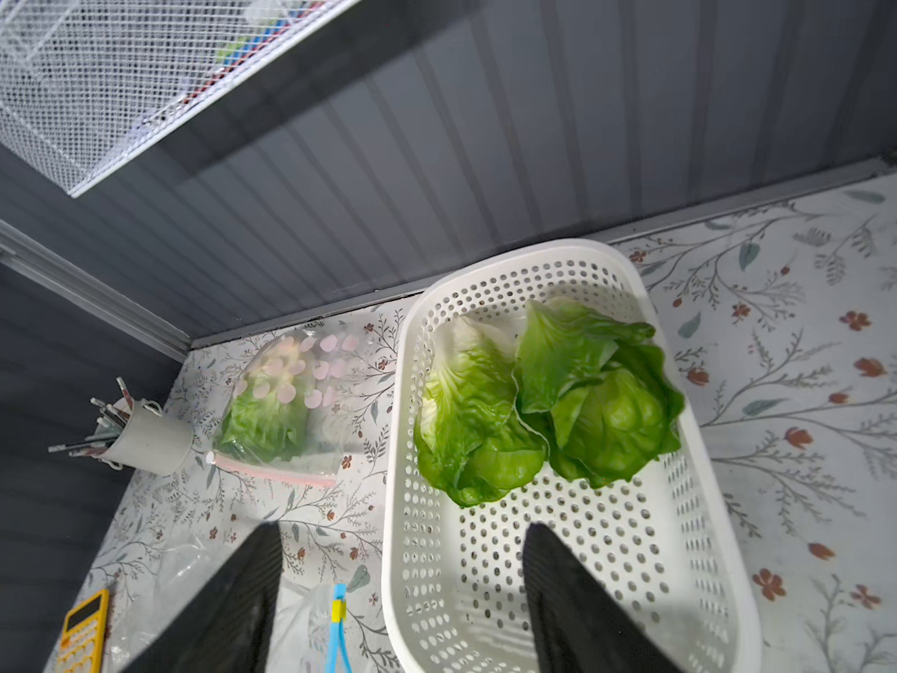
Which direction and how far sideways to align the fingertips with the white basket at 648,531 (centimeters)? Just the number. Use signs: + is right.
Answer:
+19.6
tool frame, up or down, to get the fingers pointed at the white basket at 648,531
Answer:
down
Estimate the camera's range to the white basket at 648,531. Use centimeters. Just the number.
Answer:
30.7
